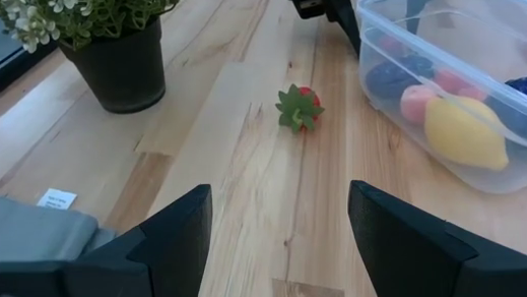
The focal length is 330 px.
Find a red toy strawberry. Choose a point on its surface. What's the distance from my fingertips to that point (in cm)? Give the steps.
Where the fingertips would meet: at (278, 197), depth ≈ 11.0 cm
Red toy strawberry: at (300, 107), depth ≈ 26.4 cm
Ahead = object depth − fingertip depth = 26.4 − 11.0 = 15.4 cm
Right of the fingertips ≈ 3.2 cm
Down from the fingertips ≈ -4.5 cm
Straight-line distance = √(ahead² + right² + down²) = √(15.4² + 3.2² + (-4.5)²) = 16.4 cm
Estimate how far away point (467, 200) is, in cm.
21.8
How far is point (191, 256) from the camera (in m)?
0.081
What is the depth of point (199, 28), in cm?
43.5
